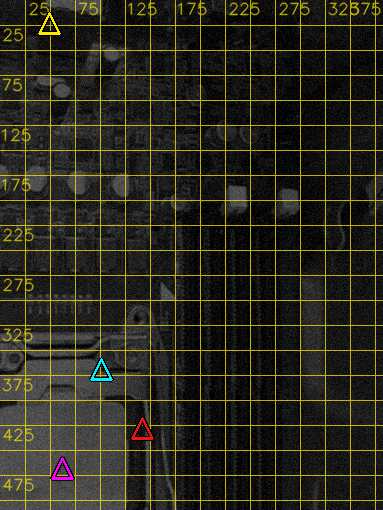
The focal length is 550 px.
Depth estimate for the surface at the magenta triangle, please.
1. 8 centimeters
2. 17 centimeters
2
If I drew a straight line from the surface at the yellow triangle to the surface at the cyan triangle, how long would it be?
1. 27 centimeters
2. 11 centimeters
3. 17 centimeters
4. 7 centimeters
2
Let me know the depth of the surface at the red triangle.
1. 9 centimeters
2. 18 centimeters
2
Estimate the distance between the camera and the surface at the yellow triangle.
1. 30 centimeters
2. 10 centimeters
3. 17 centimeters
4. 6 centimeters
3
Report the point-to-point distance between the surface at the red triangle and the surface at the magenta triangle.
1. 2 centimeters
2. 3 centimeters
2
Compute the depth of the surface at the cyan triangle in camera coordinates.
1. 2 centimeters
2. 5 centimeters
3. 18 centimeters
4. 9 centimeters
3
